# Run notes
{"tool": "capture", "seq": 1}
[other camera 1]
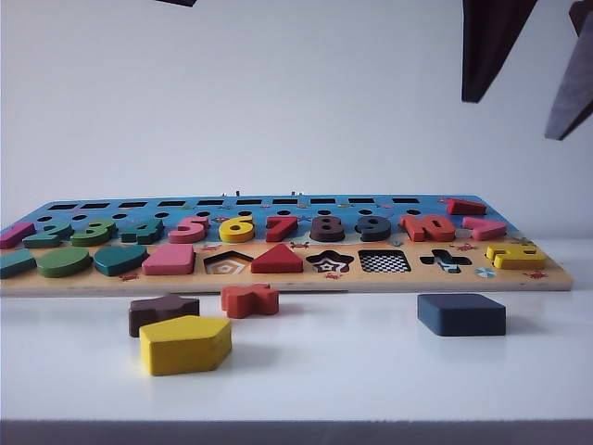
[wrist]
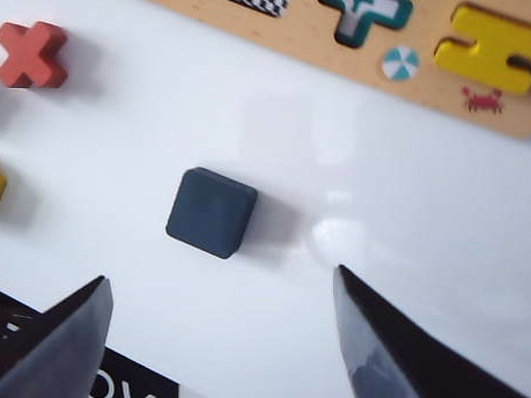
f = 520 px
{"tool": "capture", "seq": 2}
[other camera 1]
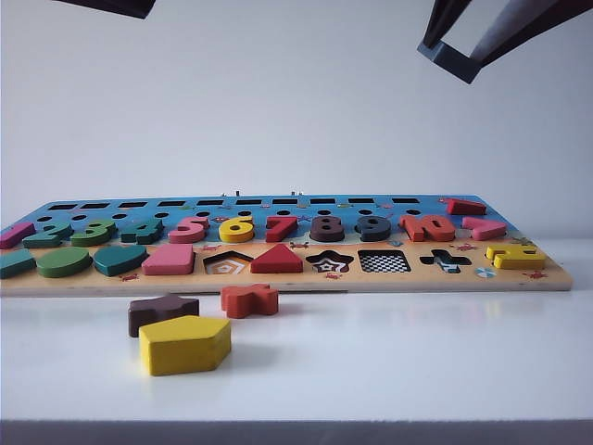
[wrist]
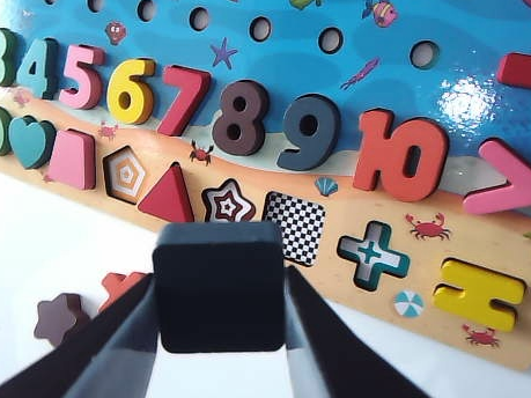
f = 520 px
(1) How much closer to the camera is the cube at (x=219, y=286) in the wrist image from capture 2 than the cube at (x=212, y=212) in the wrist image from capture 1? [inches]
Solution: 4.4 inches
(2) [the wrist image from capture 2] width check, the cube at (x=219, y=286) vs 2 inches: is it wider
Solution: no
